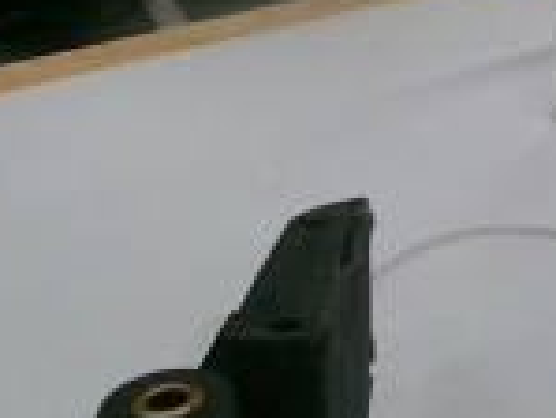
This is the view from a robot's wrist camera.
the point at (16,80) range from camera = 0.421m
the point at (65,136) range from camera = 0.371m
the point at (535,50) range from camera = 0.395m
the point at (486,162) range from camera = 0.329m
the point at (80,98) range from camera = 0.394m
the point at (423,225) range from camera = 0.304m
